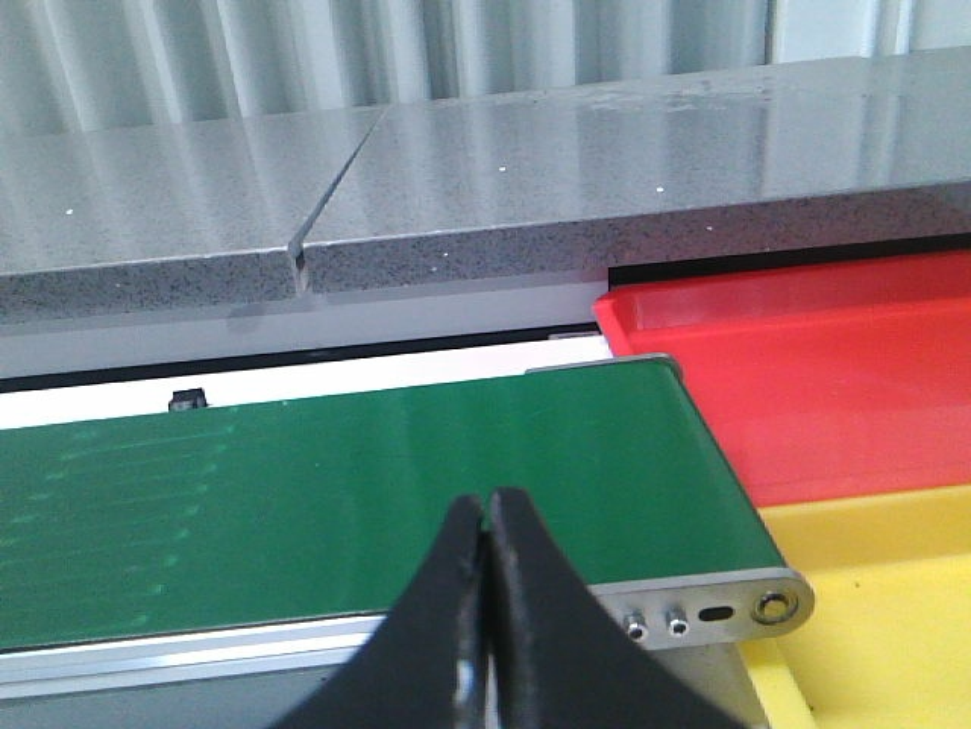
- After exchanging the two side halves of this picture, would the left half contain the part of the red tray at x=827, y=372?
- Yes
- Taking max over x of the image's centre point and the red tray at x=827, y=372, which would be picked, the centre or the object?
- The object
